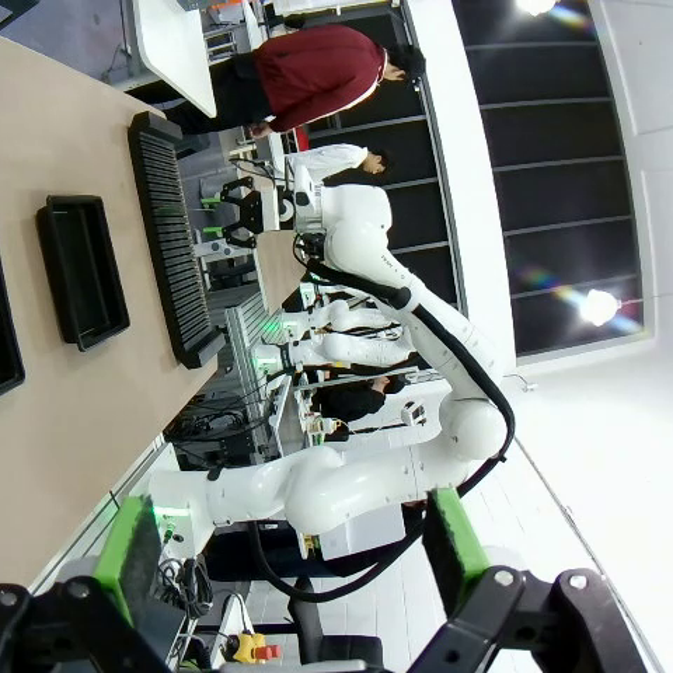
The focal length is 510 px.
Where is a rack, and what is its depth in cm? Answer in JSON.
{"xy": [173, 239], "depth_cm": 94.4}
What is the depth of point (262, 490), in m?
0.97
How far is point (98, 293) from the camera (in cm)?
69.3
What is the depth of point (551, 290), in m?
4.91
